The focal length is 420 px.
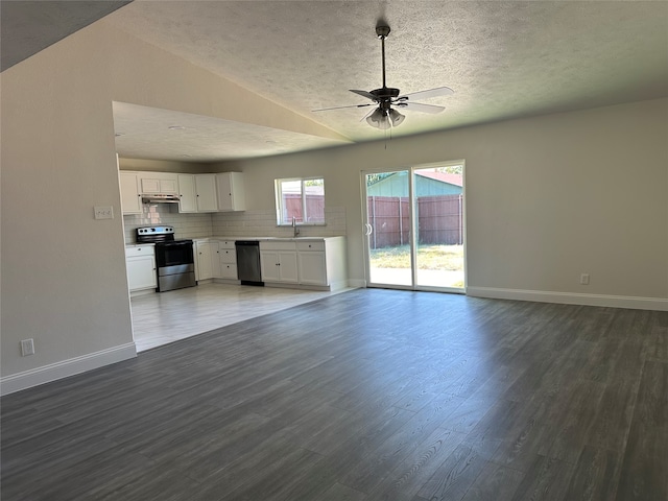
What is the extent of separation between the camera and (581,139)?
203 inches

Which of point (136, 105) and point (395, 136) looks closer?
point (136, 105)

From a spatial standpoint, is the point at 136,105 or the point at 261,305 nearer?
the point at 136,105

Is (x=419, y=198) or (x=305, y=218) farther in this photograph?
(x=305, y=218)

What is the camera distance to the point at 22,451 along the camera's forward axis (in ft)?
8.02

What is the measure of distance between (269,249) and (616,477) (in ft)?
20.1

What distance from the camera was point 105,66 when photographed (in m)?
3.66

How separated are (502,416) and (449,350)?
1.25 metres

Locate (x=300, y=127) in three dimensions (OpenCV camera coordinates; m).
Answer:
(-0.46, -1.66, 5.66)

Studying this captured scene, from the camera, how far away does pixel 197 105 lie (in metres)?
4.32

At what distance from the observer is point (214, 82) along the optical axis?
4.48 m

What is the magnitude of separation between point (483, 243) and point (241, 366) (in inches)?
154

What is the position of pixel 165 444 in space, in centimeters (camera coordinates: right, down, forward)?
(-98, 113, 244)

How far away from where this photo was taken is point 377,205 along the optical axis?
6.98 metres

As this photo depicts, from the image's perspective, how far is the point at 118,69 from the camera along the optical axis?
373 centimetres

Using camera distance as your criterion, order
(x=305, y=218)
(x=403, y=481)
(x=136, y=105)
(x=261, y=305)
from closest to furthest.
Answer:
(x=403, y=481), (x=136, y=105), (x=261, y=305), (x=305, y=218)

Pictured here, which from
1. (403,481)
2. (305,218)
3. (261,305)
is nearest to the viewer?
(403,481)

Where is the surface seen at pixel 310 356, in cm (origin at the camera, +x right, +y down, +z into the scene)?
(-21, 96, 382)

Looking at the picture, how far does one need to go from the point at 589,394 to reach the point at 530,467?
1071mm

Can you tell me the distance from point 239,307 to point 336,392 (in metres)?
3.31

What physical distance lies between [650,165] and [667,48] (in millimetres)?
1654

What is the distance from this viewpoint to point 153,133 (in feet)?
17.1

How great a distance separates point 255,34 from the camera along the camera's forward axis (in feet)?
12.1
